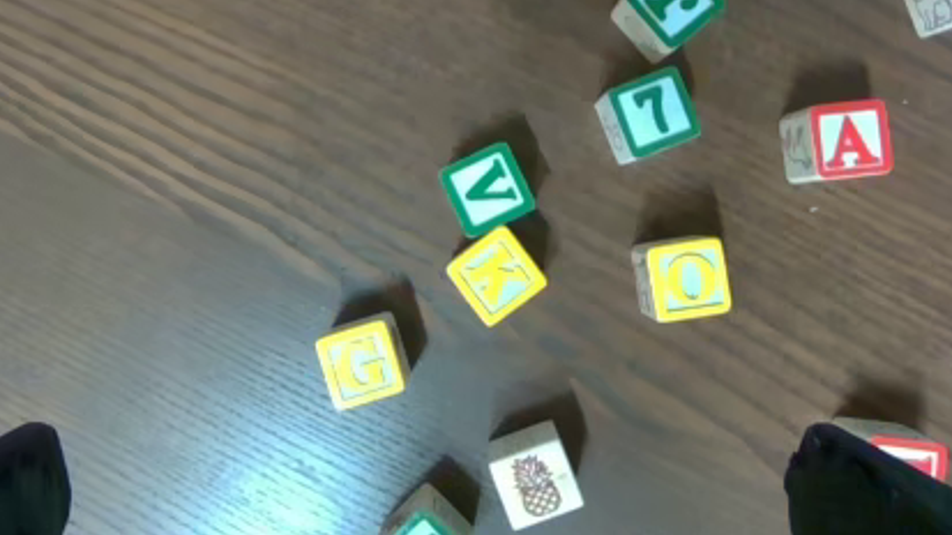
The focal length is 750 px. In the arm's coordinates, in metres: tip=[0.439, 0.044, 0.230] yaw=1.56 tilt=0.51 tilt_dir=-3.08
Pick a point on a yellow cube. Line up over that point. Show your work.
Yellow cube: pixel (494, 273)
Going straight down, the gripper lands at: (439, 306)
Gap right in the image ≈ 0.023 m
Gap up in the image ≈ 0.016 m
Image right, in the arm's axes = (cos(yaw), sin(yaw)) = (cos(1.56), sin(1.56)) = (0.011, 1.000)
Image up, in the arm's axes = (-sin(yaw), cos(yaw)) = (-1.000, 0.011)
Move = gap right × image right + gap up × image up = 0.023 × (0.011, 1.000) + 0.016 × (-1.000, 0.011) = (-0.016, 0.023) m
Target = tip + move = (0.439, 0.044) + (-0.016, 0.023) = (0.423, 0.067) m
Length of the move = √((-0.016)² + 0.023²) = 0.028 m
Lined up already (within 0.02 m)? 0.028 ≥ 0.02, so no
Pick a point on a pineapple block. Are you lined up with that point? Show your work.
Pineapple block: pixel (535, 478)
Going straight down, the gripper lands at: (439, 306)
Gap right in the image ≈ 0.040 m
Gap up in the image ≈ -0.066 m
Image right, in the arm's axes = (cos(yaw), sin(yaw)) = (cos(1.56), sin(1.56)) = (0.011, 1.000)
Image up, in the arm's axes = (-sin(yaw), cos(yaw)) = (-1.000, 0.011)
Move = gap right × image right + gap up × image up = 0.040 × (0.011, 1.000) + (-0.066) × (-1.000, 0.011) = (0.066, 0.039) m
Target = tip + move = (0.439, 0.044) + (0.066, 0.039) = (0.505, 0.083) m
Length of the move = √(0.066² + 0.039²) = 0.077 m
Lined up (within 0.02 m)? 0.077 ≥ 0.02, so no
